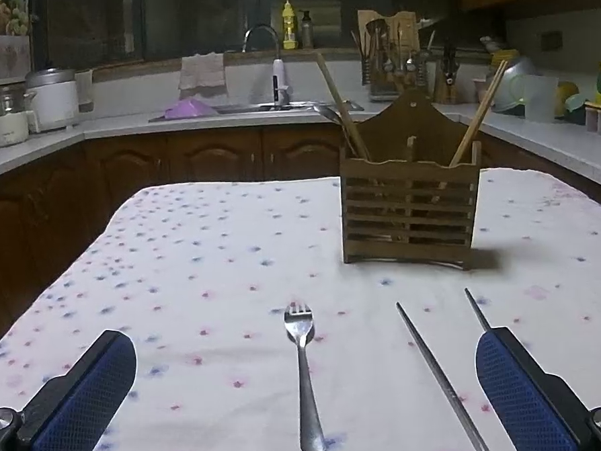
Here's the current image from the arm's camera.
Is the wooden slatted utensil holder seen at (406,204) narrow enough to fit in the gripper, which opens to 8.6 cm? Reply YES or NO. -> NO
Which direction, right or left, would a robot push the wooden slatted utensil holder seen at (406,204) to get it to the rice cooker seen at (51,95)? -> Left
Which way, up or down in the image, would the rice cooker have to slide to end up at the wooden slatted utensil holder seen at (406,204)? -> Down
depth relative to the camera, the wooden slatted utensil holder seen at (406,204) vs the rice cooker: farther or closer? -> Closer
